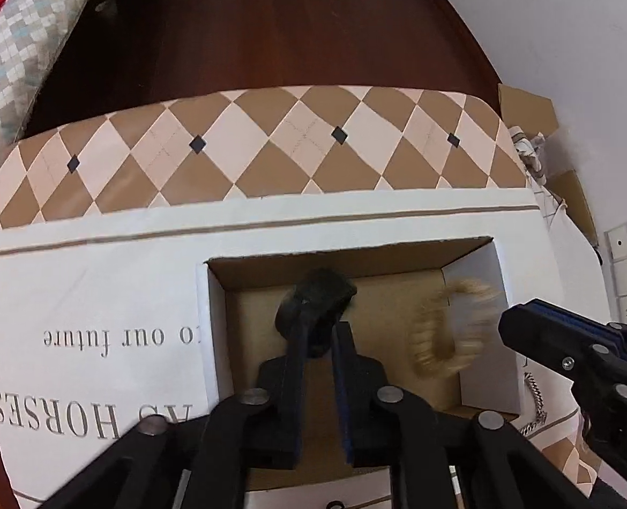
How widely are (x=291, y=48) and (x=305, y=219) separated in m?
0.89

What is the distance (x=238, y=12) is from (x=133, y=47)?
388 mm

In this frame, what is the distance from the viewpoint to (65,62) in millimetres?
754

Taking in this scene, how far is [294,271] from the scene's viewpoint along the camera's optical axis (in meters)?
0.20

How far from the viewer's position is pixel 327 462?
162mm

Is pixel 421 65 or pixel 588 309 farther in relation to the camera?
pixel 421 65

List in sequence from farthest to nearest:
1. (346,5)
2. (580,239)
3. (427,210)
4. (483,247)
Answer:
(346,5) → (580,239) → (427,210) → (483,247)

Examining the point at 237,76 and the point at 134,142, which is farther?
the point at 237,76

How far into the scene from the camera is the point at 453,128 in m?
0.30

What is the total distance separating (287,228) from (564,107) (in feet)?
3.09

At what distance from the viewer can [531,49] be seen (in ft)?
2.35

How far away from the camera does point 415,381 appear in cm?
22.9

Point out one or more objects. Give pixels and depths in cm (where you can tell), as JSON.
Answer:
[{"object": "beige beaded bracelet", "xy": [449, 327]}, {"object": "silver chain bracelet", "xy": [538, 400]}, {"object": "small ring", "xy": [335, 507]}, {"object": "open cardboard box", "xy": [216, 311]}, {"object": "black wristband", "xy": [318, 305], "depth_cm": 13.5}]

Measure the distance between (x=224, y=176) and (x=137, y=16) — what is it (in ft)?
3.83

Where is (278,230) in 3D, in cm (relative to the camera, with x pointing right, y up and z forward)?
(-2.6, 1.8, 24.6)

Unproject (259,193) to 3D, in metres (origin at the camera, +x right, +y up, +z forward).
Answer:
(-0.042, 0.048, 0.251)

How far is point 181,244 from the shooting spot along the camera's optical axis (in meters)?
0.23

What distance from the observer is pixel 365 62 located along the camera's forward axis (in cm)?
92.0
